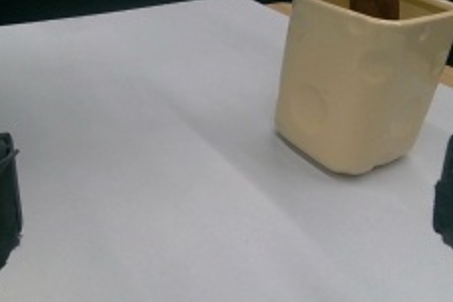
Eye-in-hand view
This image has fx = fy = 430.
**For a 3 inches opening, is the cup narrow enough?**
No

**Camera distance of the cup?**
9.5 inches

